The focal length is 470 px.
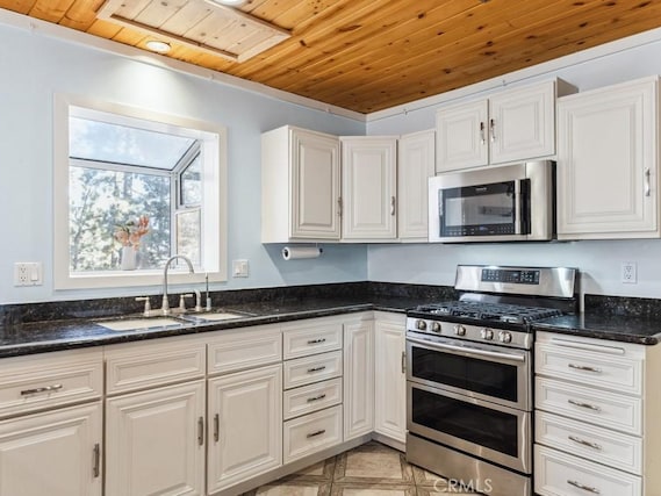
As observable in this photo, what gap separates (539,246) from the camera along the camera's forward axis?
9.36 ft

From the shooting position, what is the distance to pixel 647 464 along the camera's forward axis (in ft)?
6.38

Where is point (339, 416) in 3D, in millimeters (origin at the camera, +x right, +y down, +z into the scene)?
(58, 1034, 2859)

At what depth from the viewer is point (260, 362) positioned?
246 cm

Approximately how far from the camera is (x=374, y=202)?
3.37m

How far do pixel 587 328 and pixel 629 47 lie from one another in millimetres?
1572

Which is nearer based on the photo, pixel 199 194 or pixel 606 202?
pixel 606 202

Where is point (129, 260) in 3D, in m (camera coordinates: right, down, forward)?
(-1.17, 0.07, 2.73)

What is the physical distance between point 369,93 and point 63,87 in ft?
6.47

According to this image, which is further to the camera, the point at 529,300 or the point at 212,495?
the point at 529,300

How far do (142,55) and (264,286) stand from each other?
160 centimetres

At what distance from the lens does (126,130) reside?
9.36 feet

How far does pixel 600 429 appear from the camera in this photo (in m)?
2.04

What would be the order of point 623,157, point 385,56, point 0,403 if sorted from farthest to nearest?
point 385,56
point 623,157
point 0,403

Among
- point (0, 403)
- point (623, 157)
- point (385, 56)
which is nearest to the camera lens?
point (0, 403)

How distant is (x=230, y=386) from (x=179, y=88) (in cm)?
177

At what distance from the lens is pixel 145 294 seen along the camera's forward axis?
2.67 metres

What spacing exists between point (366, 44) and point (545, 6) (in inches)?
35.8

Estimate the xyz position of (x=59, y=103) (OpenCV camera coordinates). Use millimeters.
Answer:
(-1368, -728, 2368)

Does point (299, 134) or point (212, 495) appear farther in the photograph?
point (299, 134)

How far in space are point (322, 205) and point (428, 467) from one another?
1.77 metres

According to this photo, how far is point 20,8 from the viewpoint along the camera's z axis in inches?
86.6

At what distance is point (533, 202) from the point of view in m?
2.52
